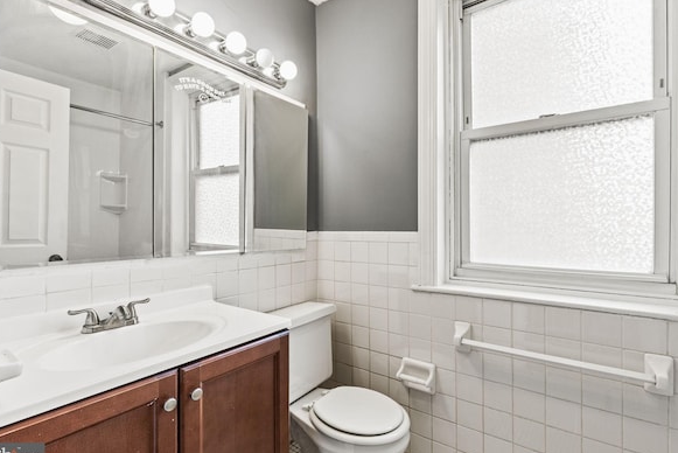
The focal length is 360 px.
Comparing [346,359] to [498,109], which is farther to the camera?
[346,359]

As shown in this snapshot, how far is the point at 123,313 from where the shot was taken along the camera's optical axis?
3.85 ft

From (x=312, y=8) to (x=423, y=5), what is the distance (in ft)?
2.34

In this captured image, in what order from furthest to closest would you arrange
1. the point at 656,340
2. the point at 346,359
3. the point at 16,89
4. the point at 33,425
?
the point at 346,359, the point at 656,340, the point at 16,89, the point at 33,425

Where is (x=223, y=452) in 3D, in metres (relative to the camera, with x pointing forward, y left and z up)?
(1.05, 0.33, -0.65)

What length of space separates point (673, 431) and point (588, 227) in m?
0.72

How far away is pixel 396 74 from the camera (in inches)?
70.5

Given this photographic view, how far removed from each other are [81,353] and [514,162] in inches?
68.8

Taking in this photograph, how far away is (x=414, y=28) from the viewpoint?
1.73m

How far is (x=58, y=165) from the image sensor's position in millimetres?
1097

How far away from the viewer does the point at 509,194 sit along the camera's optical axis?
1.63 metres

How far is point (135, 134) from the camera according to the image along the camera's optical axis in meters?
1.28

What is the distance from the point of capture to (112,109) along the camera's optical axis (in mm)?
1220

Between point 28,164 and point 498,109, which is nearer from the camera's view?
point 28,164

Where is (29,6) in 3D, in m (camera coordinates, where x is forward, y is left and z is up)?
(1.04, 0.91, 0.64)

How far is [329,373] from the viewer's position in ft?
6.00

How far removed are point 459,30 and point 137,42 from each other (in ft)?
4.59

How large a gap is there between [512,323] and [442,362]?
0.36m

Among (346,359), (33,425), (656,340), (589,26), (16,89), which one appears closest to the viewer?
(33,425)

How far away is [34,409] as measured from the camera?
2.29 feet

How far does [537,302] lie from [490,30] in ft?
4.05

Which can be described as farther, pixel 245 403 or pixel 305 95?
pixel 305 95

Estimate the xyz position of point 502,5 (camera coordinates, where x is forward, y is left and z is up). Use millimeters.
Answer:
(1633, -746, 1010)
